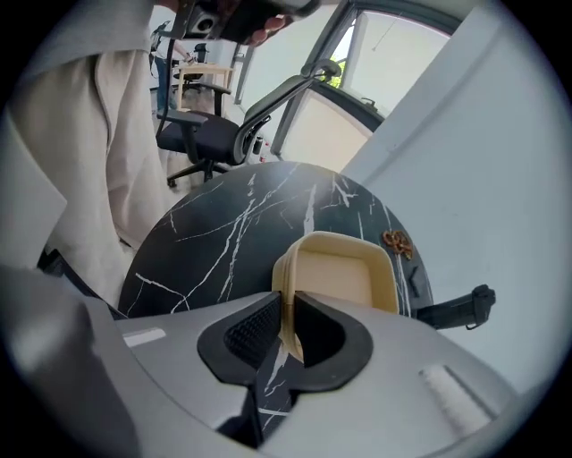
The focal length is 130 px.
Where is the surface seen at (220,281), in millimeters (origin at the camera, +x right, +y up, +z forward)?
(-83, -70, 149)

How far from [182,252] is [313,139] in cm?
121.4

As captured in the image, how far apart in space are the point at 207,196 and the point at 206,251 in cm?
9.3

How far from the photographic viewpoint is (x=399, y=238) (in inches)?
13.93

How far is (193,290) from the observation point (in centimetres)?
13.1

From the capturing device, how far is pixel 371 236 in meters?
0.309

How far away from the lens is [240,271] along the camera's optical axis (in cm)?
16.5

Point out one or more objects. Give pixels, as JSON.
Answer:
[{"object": "yellow container", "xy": [344, 274]}]

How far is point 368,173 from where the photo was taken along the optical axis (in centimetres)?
46.8

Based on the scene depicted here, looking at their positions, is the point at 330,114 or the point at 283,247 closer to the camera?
the point at 283,247

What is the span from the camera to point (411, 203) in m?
0.390

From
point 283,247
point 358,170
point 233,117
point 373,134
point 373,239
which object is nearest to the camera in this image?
point 283,247

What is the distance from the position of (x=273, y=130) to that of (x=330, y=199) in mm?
1452

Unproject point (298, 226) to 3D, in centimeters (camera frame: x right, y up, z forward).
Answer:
(2.1, -0.3, 23.8)

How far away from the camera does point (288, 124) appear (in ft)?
3.641

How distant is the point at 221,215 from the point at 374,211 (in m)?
0.418

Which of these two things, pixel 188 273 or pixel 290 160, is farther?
pixel 290 160

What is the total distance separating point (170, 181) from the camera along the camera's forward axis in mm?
828
